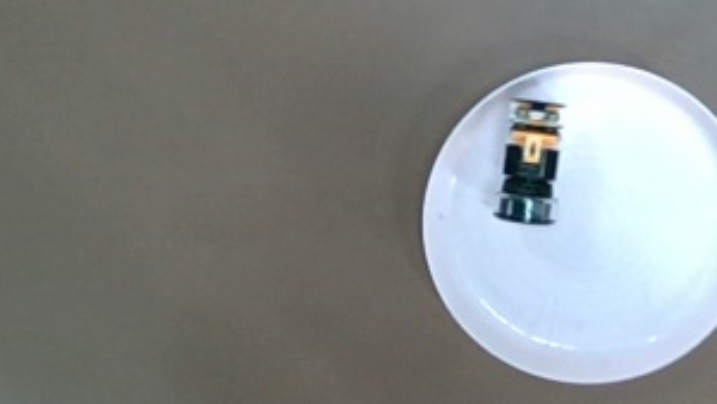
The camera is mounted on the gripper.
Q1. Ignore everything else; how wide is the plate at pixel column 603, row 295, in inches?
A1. 7.3 inches

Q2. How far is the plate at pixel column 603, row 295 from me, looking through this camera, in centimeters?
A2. 53.9 centimeters

